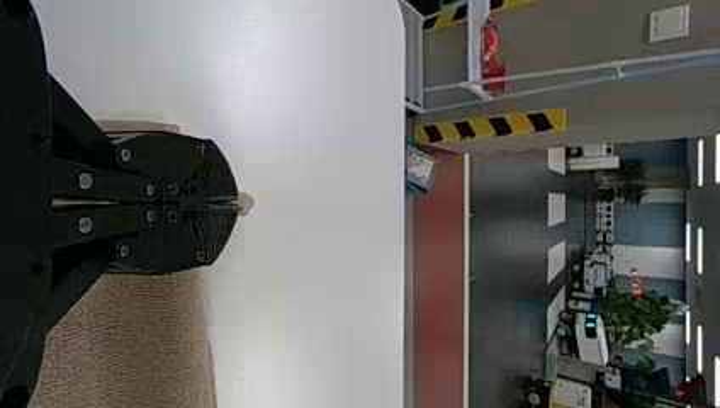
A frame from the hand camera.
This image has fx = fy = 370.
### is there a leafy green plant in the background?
yes, there is

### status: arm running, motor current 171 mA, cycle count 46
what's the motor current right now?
171 mA

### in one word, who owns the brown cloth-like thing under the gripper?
unknown

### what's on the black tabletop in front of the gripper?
the tabletop is actually white, and there's a brown cloth-like thing on it by the gripper.

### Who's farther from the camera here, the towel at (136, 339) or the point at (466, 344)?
point at (466, 344)

